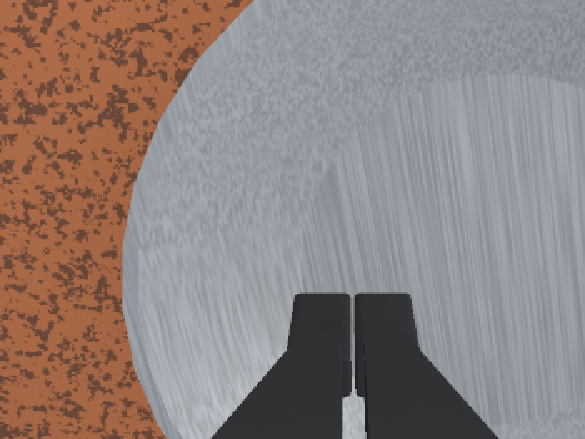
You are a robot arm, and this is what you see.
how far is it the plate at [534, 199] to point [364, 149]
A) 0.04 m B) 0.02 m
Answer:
A) 0.04 m
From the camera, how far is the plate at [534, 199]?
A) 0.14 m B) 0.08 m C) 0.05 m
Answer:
A) 0.14 m
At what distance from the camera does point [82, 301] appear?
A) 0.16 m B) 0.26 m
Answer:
A) 0.16 m
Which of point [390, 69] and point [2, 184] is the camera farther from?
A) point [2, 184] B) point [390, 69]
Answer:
A) point [2, 184]
